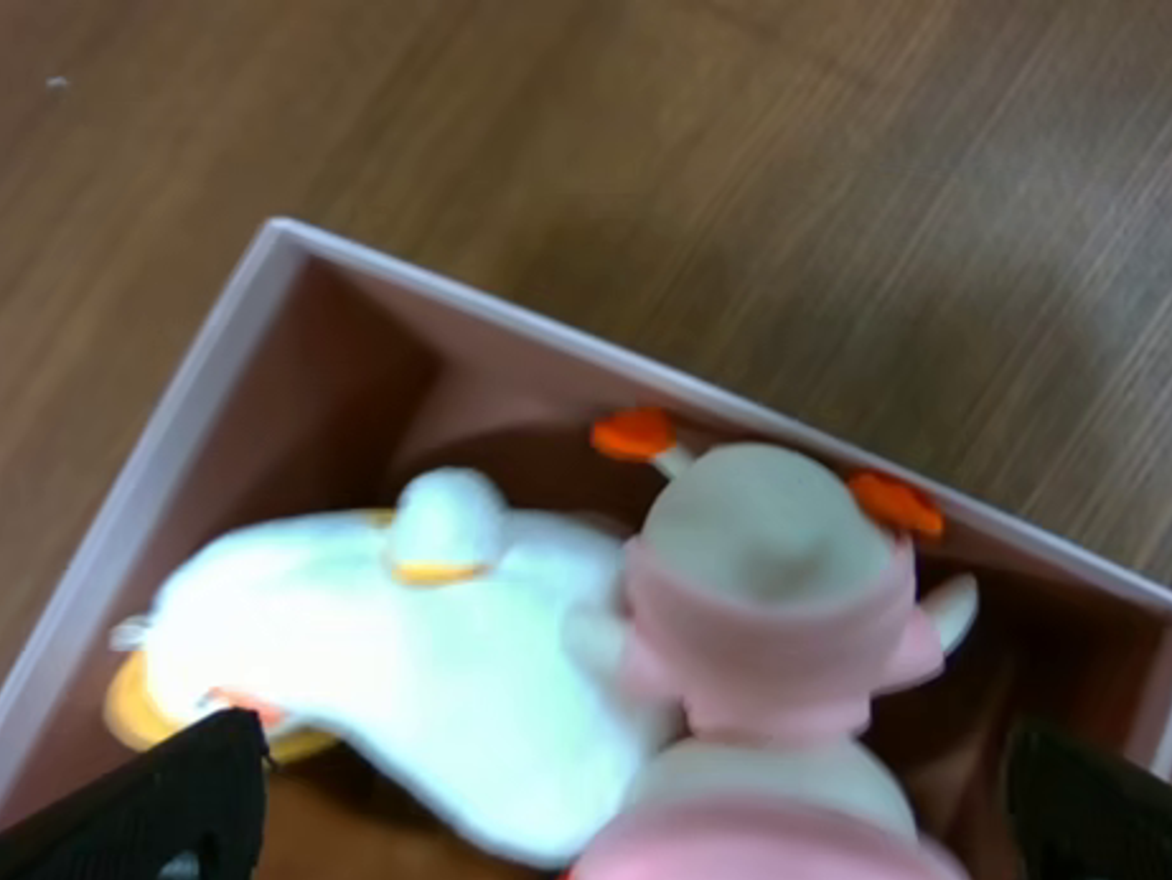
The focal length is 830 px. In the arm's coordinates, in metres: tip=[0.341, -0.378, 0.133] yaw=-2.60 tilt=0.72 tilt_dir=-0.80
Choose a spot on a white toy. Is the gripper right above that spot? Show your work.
White toy: pixel (362, 624)
Spot straight below the gripper: (688, 722)
Gap right in the image ~ -0.067 m
Gap up in the image ~ 0.016 m
Image right, in the arm's axes = (cos(yaw), sin(yaw)) = (cos(-2.60), sin(-2.60)) = (-0.857, -0.516)
Image up, in the arm's axes = (-sin(yaw), cos(yaw)) = (0.516, -0.857)
Move = gap right * image right + gap up * image up = -0.067 * (-0.857, -0.516) + 0.016 * (0.516, -0.857) = (0.066, 0.021) m
Target = tip + move = (0.341, -0.378) + (0.066, 0.021) = (0.407, -0.357) m
Length of the move = sqrt(0.066**2 + 0.021**2) = 0.069 m
Lined up (within 0.02 m)? 0.069 >= 0.02, so no
